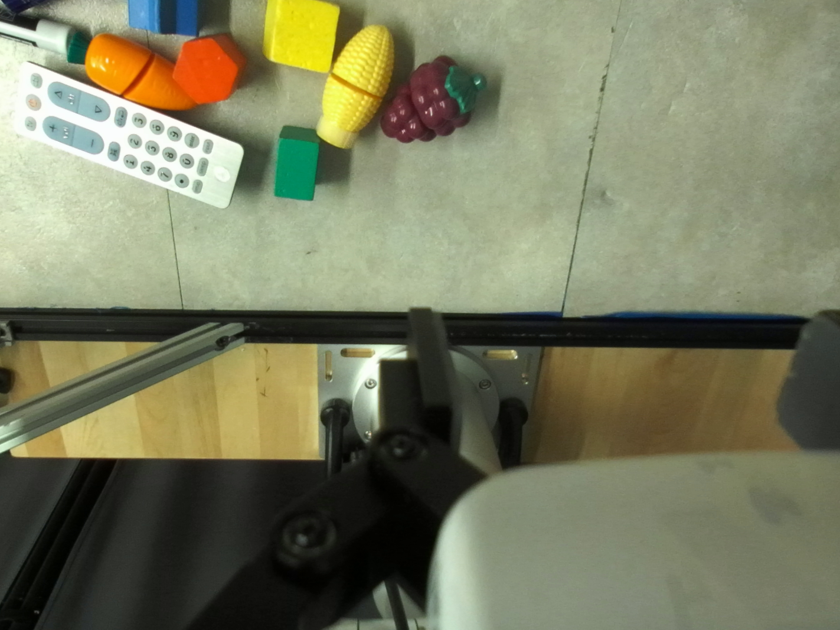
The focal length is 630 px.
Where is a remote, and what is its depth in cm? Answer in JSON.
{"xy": [92, 124], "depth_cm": 41.8}
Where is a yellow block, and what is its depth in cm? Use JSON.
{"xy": [301, 19], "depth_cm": 38.2}
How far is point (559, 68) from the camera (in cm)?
42.2
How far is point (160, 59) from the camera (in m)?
0.404
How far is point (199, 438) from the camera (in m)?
0.575
